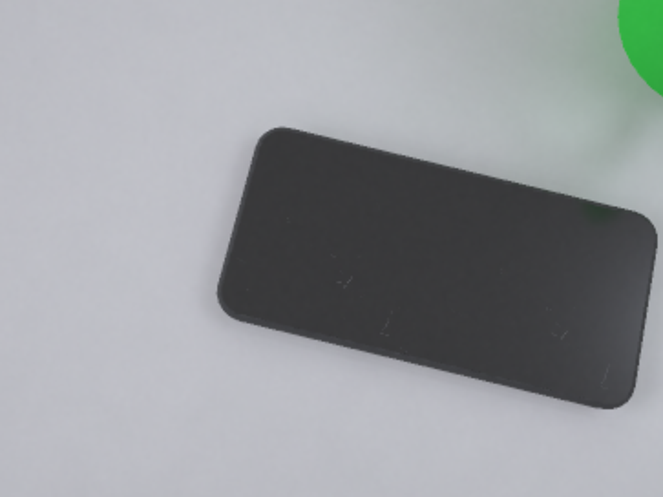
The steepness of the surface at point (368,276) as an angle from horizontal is 0 degrees.
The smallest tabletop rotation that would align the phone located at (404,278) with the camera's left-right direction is 14 degrees.
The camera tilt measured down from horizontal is 78 degrees.
